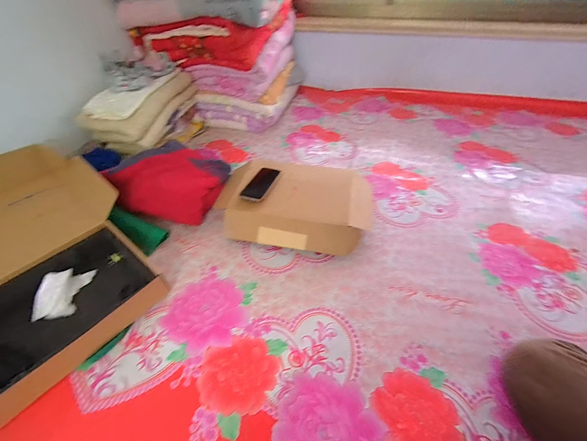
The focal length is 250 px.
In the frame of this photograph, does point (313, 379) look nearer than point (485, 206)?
Yes

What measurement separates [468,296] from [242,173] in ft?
2.299

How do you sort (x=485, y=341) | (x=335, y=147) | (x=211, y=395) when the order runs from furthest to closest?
(x=335, y=147) > (x=485, y=341) > (x=211, y=395)

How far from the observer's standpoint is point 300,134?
3.573 ft

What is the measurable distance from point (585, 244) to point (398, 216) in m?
0.481

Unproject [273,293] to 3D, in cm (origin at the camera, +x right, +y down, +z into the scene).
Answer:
(-4.9, 18.1, 61.9)

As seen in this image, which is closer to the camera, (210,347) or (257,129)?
(210,347)

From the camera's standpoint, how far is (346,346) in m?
0.535

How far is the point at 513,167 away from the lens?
35.50 inches

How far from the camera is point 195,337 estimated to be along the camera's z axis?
546 millimetres

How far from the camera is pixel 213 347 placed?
53.4 centimetres

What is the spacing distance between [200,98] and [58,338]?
92.7 centimetres

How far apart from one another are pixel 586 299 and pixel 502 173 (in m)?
0.479

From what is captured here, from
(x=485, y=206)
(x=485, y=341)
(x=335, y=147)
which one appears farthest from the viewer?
(x=335, y=147)

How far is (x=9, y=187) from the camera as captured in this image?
63.8 cm

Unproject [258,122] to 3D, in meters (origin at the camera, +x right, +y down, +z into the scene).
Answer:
(-0.155, -0.430, 1.092)

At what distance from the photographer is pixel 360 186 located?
2.520 feet

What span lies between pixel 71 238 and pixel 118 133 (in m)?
0.385

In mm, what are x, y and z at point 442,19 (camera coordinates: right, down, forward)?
(831, -1121, 1382)

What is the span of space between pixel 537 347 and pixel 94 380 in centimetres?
83.1

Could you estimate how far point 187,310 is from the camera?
58.5cm

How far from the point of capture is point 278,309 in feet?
1.943

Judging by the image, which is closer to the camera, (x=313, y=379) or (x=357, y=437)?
(x=357, y=437)
